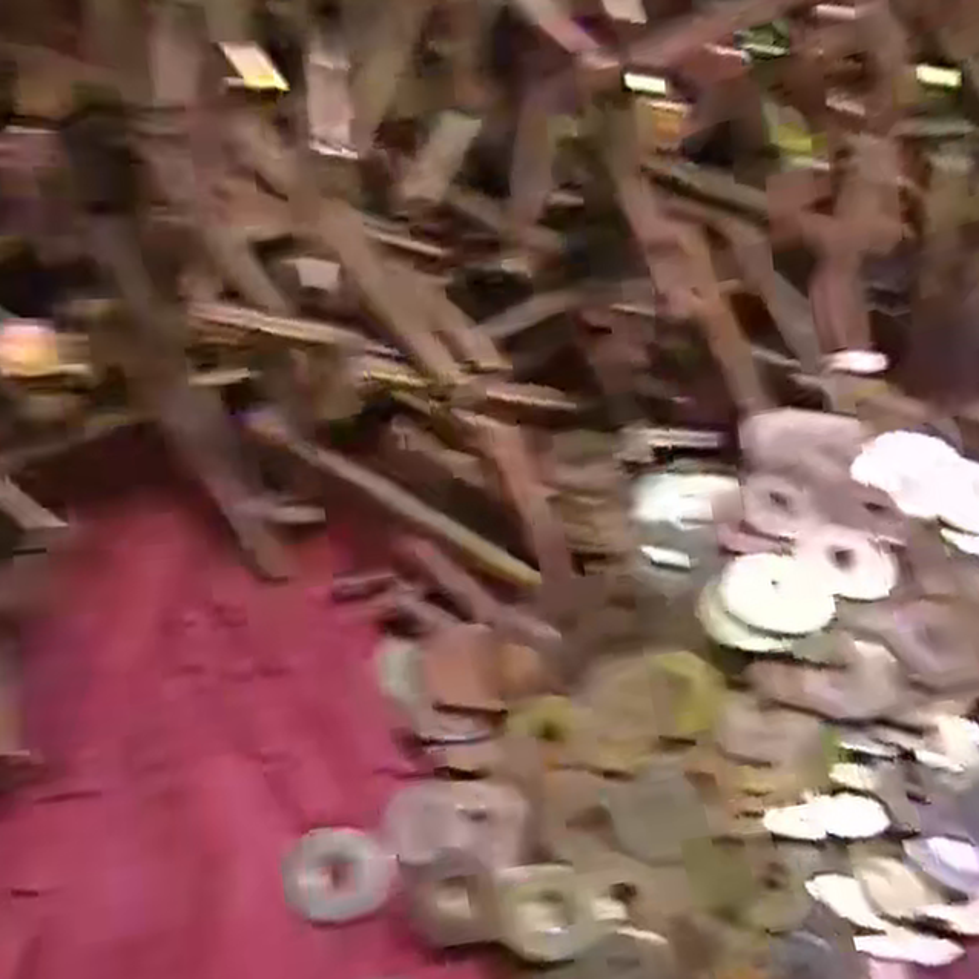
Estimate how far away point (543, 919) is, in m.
0.291
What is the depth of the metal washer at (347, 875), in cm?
30.1
